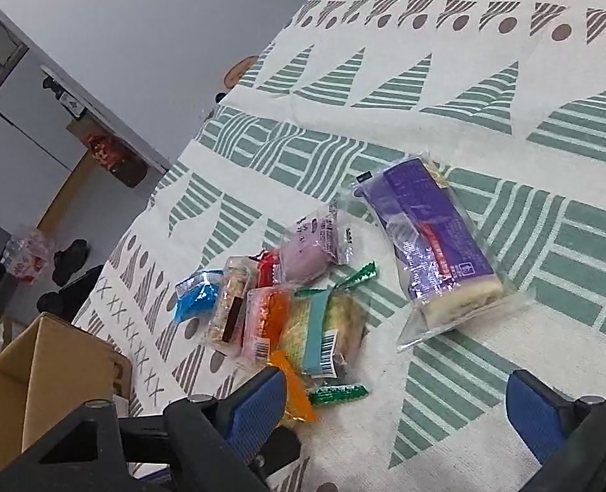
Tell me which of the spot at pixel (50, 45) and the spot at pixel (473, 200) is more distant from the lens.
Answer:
the spot at pixel (50, 45)
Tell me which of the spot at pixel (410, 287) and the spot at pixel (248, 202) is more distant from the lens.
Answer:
the spot at pixel (248, 202)
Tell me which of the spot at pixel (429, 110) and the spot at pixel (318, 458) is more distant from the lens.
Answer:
the spot at pixel (429, 110)
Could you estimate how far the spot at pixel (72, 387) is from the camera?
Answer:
13 inches
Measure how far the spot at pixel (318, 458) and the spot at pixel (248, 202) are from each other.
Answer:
9 inches
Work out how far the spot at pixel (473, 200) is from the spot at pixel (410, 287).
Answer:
3 inches
